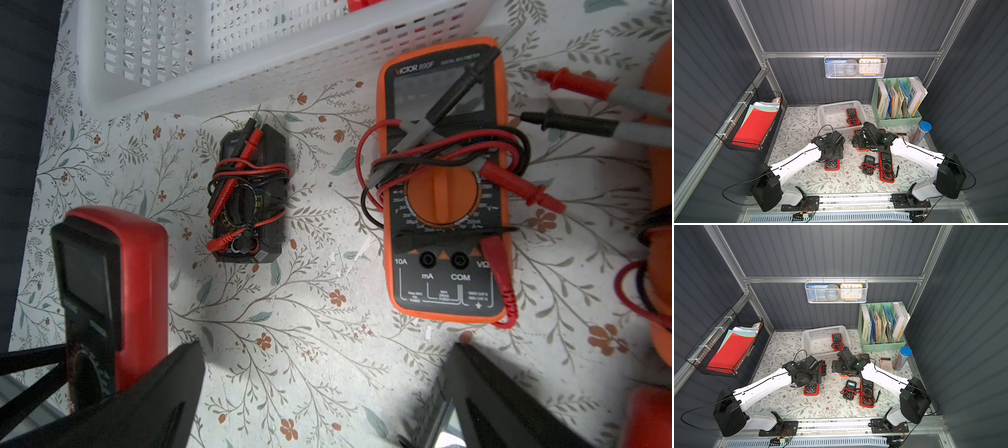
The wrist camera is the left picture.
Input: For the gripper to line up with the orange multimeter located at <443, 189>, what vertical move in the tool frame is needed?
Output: up by 2.2 centimeters
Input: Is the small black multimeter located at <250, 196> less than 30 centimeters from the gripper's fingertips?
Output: yes
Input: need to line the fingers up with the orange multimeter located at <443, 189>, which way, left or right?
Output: right
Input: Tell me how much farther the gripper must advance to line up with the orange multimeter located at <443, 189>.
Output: 9.8 centimeters
